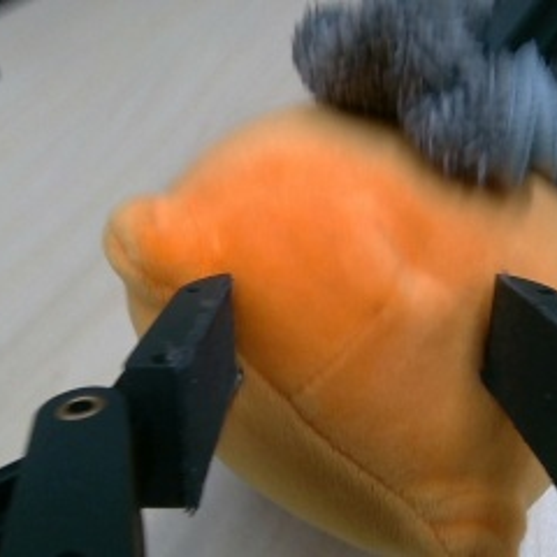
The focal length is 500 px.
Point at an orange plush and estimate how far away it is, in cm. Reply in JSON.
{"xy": [363, 247], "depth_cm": 10.6}
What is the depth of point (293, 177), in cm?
11.3
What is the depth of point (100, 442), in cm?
5.7
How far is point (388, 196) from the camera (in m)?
0.112
